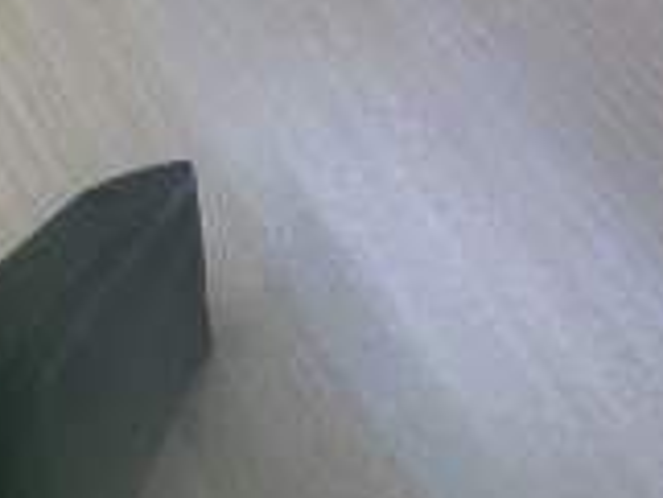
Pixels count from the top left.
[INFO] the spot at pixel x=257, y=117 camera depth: 12cm
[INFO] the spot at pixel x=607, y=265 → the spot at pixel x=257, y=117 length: 5cm
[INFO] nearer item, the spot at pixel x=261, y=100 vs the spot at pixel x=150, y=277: the spot at pixel x=150, y=277
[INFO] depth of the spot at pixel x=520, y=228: 11cm
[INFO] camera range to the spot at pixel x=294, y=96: 12cm
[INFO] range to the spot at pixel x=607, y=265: 10cm
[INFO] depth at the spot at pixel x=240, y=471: 10cm
